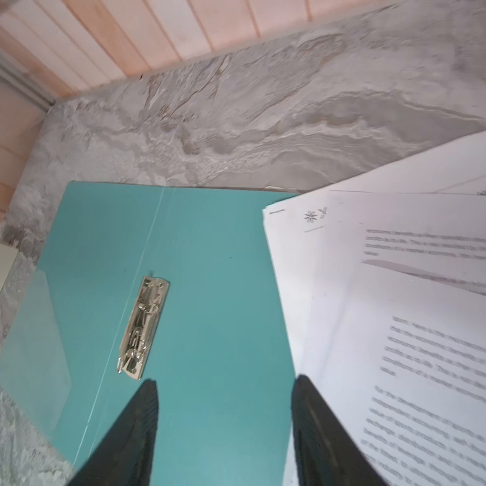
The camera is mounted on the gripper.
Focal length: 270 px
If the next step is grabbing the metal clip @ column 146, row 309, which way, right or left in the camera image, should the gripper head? left
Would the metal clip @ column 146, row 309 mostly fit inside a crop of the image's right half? no
